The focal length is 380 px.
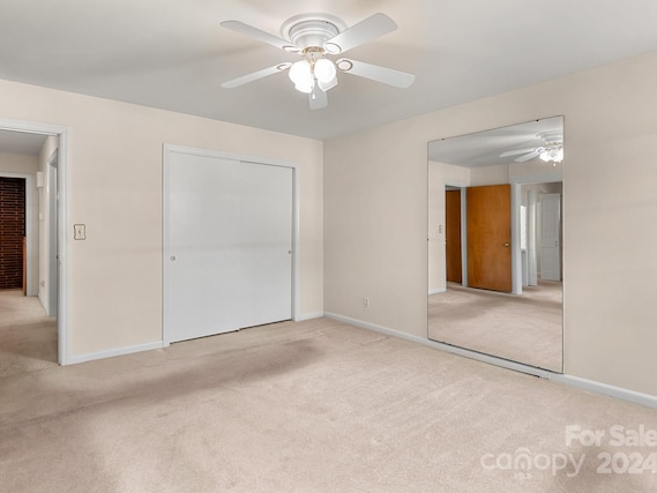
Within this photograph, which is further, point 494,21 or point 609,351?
point 609,351

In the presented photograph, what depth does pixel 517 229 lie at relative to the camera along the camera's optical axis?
345cm

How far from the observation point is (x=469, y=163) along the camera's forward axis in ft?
12.1

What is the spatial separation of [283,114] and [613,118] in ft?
8.89

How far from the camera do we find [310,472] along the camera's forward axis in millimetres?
1863

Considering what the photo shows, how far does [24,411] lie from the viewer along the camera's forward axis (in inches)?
94.6

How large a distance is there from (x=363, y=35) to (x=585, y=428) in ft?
8.29

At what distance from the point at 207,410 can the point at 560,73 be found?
3449 mm

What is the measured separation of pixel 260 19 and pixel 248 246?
2709mm

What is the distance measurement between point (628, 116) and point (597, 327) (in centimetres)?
148

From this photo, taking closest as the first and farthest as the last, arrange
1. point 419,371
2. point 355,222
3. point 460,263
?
point 419,371
point 460,263
point 355,222

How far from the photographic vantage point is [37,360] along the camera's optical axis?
3326 millimetres

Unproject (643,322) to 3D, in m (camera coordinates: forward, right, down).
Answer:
(2.64, 2.10, 0.51)

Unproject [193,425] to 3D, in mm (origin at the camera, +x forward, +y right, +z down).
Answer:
(2271, -810, 1070)

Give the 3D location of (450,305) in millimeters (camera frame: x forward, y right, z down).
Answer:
(3817, 1195, 577)

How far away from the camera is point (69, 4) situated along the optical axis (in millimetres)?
1932

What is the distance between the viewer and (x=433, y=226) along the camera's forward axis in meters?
3.89

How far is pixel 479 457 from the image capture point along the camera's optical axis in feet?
6.61

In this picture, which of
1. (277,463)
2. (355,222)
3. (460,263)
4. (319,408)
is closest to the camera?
(277,463)

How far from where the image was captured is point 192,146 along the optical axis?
12.8 feet

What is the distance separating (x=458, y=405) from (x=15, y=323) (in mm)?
5117

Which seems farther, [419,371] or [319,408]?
[419,371]

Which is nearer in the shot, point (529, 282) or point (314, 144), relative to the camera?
point (529, 282)
